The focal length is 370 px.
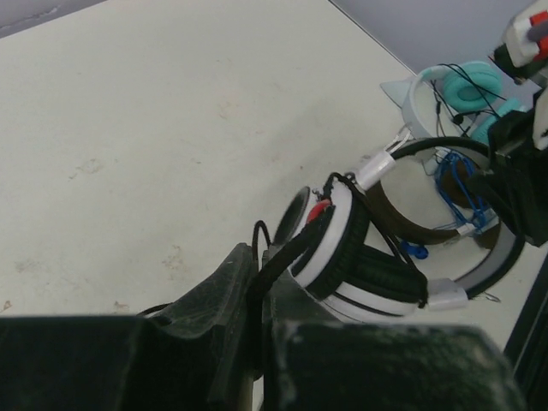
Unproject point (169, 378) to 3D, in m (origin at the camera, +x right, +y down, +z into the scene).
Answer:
(-0.013, 0.021, 0.045)

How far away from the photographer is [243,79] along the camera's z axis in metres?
0.526

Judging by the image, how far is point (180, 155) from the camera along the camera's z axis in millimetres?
445

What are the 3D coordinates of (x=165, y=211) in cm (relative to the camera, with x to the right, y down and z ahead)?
(-12.0, 0.7, 40.9)

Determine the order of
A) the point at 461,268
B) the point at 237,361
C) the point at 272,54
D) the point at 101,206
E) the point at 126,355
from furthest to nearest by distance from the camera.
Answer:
1. the point at 272,54
2. the point at 461,268
3. the point at 101,206
4. the point at 237,361
5. the point at 126,355

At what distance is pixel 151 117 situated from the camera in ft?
1.496

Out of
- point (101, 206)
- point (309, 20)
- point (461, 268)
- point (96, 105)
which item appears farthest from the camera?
point (309, 20)

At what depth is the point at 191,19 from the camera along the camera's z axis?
548 mm

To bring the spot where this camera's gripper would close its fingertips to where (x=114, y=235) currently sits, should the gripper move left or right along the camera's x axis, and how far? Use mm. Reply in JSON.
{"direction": "left", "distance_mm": 160}

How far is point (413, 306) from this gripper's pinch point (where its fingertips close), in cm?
20.5

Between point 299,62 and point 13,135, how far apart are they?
0.394m

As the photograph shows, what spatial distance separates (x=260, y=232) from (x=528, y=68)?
0.964ft

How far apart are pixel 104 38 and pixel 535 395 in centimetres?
69.7

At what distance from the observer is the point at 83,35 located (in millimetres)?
481

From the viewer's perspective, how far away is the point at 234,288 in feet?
0.315

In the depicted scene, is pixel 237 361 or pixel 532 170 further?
pixel 532 170

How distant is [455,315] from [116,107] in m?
0.489

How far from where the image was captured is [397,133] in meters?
0.565

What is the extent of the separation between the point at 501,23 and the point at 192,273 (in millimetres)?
586

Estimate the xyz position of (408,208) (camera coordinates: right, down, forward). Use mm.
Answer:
(185, 4, 508)

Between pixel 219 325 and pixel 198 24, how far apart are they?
1.863 feet

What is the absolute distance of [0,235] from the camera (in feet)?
1.153

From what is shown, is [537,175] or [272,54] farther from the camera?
[272,54]

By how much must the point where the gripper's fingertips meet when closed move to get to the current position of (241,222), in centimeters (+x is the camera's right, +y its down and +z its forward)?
(-3.1, 0.1, 28.0)

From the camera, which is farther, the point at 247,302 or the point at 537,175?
the point at 537,175

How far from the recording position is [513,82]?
60.2 cm

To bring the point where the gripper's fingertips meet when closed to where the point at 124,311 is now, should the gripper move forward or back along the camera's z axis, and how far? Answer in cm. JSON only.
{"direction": "forward", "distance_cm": 20.5}
